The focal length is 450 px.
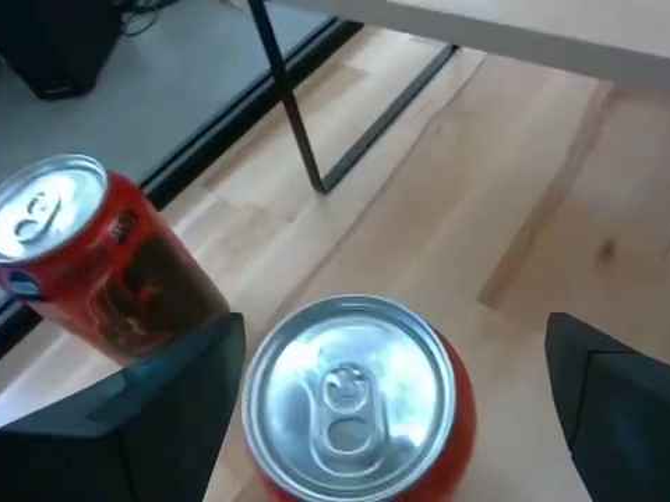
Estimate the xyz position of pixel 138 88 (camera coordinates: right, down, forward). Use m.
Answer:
(-0.856, -0.710, 1.991)

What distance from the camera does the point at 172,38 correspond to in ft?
7.173

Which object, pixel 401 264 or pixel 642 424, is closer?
pixel 642 424

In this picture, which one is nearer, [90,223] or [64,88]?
[90,223]

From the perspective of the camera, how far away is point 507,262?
263mm

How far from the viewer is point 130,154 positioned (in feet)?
5.706

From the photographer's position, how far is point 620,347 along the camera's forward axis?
0.273 feet

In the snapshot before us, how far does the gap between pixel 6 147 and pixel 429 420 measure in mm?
2335

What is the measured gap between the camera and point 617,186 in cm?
27.8

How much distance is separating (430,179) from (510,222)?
6.2 centimetres

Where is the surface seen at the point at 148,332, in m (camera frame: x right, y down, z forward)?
(-0.084, 0.037, 0.206)

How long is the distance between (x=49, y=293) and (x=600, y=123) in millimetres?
341

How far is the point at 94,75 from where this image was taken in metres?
2.078

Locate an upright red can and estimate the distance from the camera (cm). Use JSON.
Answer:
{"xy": [349, 406], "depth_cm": 10.9}

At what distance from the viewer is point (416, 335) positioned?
0.380ft

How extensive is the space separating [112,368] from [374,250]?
0.174 m

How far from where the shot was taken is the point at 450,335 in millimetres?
244

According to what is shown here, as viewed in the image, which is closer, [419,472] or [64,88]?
[419,472]
